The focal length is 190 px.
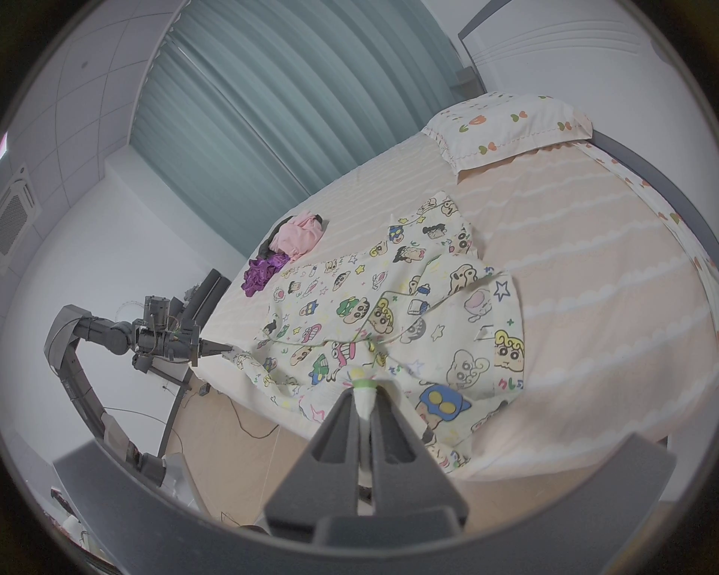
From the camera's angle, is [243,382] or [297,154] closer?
[243,382]

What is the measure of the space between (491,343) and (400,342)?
0.366ft

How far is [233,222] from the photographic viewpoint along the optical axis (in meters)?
2.154

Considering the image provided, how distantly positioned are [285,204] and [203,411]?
2200mm

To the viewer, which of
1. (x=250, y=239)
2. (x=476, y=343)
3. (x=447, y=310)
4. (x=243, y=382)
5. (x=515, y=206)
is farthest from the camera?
(x=250, y=239)

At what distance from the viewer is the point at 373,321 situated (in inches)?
10.72

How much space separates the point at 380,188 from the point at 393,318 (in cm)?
57.5

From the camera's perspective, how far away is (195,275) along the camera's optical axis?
2233mm

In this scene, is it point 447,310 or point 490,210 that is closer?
point 447,310

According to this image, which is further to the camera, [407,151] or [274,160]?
[274,160]

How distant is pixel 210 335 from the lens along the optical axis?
2.863ft

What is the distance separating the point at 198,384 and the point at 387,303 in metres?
2.598

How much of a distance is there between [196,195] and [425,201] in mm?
2829

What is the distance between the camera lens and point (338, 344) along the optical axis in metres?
0.291

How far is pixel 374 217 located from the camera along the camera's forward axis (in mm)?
533

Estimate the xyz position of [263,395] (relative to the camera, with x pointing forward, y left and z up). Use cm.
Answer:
(34.9, 20.2, -22.4)

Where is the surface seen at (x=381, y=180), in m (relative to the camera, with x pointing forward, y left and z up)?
(0.715, -0.089, 0.429)

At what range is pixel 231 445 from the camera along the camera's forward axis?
0.871 meters

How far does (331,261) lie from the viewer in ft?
1.612

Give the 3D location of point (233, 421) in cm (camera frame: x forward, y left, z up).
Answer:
(100.1, 84.9, -90.1)

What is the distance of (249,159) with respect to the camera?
1509 mm

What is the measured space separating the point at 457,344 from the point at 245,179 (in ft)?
7.564

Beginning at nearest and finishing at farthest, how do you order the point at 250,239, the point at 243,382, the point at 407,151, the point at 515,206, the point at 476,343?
the point at 476,343
the point at 515,206
the point at 243,382
the point at 407,151
the point at 250,239
